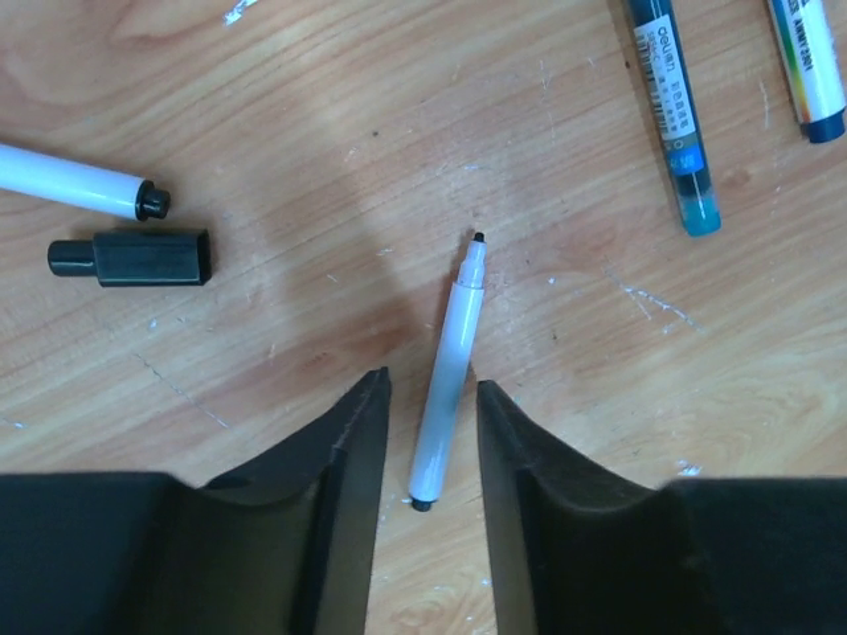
From the camera's view, the black cap near 125,258 is located, with respect to the hand, on the left.
If the white pen near 466,296 were picked up and set down at the teal pen near 657,36, it would have traveled across the image to the right.
